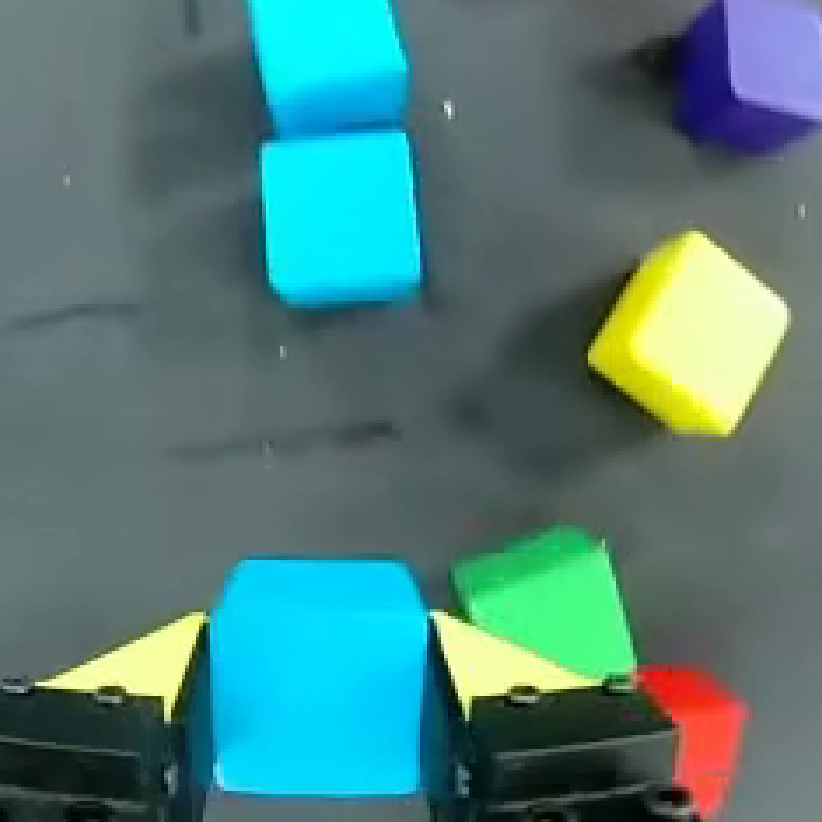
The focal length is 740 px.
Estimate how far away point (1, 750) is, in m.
0.07
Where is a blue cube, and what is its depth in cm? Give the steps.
Location: (337, 190)
Edge pixels: (333, 139), (347, 303)
Span in pixels = sqrt((347 - 333)**2 + (303 - 139)**2) = 165 px
Real span ~ 3.3 cm
Distance = focal length * real span / span in pixels = 740 * 3.3 / 165 = 14.8 cm
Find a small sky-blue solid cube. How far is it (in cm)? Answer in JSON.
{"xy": [323, 22], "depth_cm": 14.6}
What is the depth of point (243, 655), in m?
0.10
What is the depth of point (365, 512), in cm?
16.9
